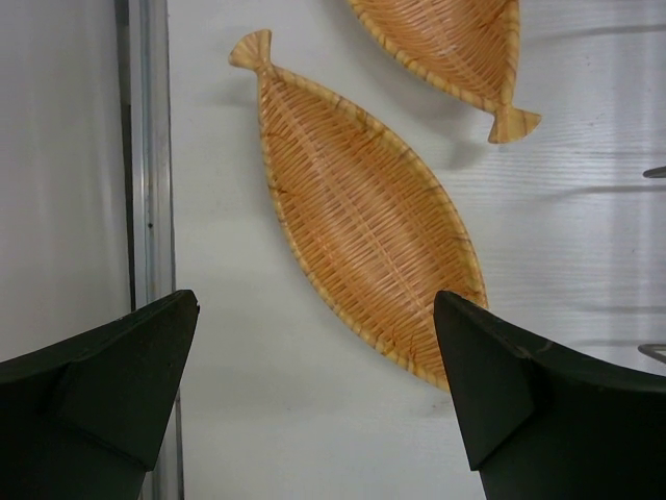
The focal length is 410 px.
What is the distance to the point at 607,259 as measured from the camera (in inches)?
11.29

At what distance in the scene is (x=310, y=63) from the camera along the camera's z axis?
298mm

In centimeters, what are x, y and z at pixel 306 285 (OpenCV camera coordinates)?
(-2.2, 2.3, 30.6)

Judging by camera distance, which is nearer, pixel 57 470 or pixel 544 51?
pixel 57 470

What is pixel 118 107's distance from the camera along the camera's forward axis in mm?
364

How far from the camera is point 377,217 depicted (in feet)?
0.95

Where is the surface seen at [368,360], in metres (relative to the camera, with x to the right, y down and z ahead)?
(0.025, 0.079, 0.305)

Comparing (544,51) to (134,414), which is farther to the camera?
(544,51)

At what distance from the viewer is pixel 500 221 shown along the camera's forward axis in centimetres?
29.2

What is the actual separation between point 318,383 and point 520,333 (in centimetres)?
23.1

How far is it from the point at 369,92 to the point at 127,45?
0.23 meters

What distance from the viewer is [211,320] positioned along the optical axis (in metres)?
0.32

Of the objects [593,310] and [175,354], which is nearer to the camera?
[175,354]

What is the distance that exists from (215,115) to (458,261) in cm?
20.7

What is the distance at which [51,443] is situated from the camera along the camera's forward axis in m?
0.07

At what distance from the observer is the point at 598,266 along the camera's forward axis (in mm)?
288

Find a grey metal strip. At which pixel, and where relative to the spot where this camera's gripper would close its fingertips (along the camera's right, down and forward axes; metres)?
(151, 156), offset (-0.158, -0.104, 0.210)

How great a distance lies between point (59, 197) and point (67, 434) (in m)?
0.34
